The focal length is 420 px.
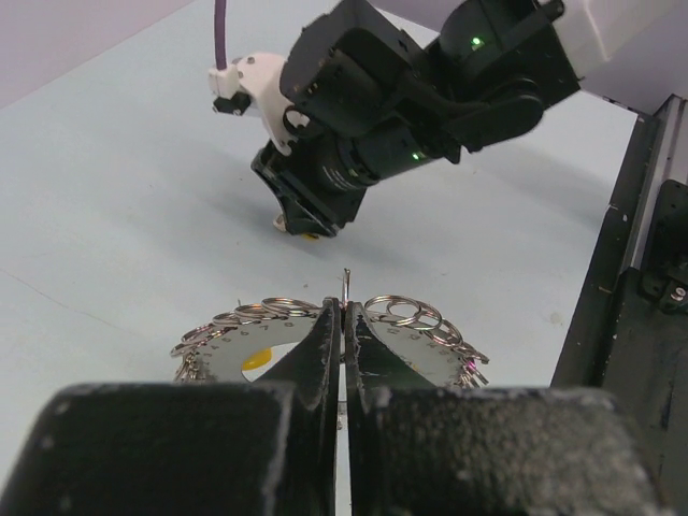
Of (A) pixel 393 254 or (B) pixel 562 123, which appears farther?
(B) pixel 562 123

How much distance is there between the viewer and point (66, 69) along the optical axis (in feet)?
1.805

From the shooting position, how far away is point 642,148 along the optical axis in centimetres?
60.7

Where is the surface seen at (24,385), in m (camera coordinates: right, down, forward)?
(-0.273, 0.105, 0.351)

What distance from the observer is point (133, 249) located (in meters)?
0.432

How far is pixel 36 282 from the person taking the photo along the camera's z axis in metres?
0.402

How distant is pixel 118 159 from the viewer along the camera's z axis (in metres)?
0.492

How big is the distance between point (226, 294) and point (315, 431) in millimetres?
386

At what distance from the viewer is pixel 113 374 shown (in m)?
0.363

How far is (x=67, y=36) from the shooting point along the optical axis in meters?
0.531

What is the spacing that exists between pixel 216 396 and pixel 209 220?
0.453m

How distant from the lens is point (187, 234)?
0.449 m

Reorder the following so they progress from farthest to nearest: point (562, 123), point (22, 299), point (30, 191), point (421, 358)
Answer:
point (562, 123) → point (30, 191) → point (22, 299) → point (421, 358)

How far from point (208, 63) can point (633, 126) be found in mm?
635

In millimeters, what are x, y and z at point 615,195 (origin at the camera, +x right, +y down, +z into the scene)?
(350, -86, 544)

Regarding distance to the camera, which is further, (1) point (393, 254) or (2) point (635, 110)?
(2) point (635, 110)

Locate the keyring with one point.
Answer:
(226, 346)

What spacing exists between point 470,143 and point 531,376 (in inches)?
9.70
